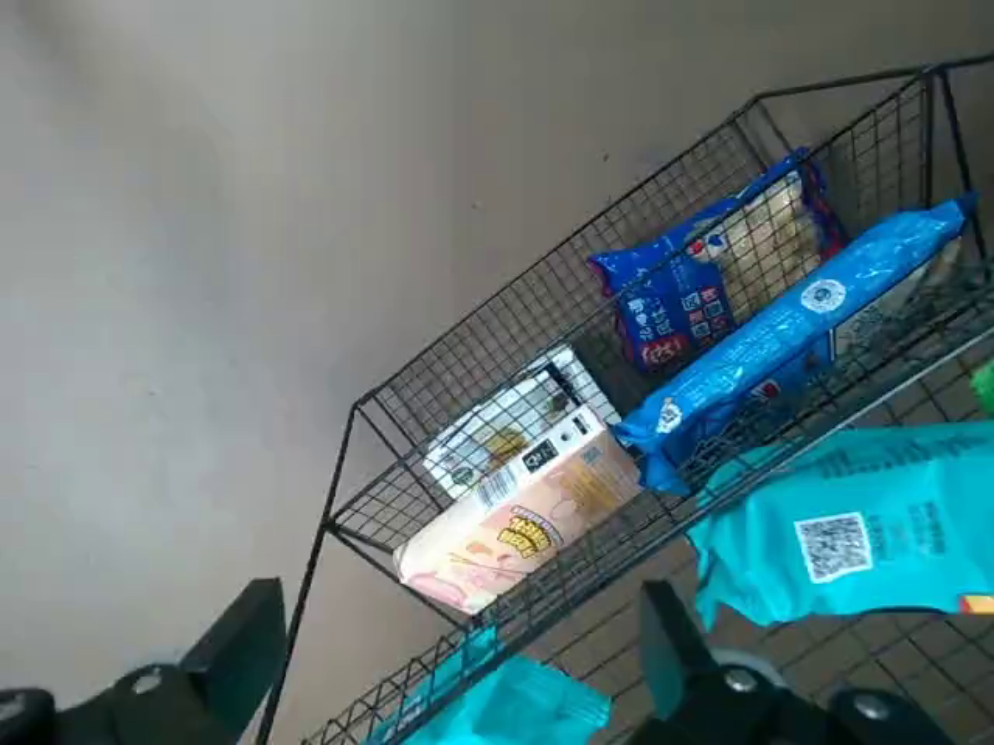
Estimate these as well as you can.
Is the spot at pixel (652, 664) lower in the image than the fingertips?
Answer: yes
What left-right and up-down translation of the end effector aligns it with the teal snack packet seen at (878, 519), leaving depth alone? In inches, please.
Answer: 3.9 to the right; 0.8 up
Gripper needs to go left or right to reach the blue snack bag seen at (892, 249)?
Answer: right
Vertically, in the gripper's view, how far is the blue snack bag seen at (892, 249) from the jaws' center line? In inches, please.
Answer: 4.0 up
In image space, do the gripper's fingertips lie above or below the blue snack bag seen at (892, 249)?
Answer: below
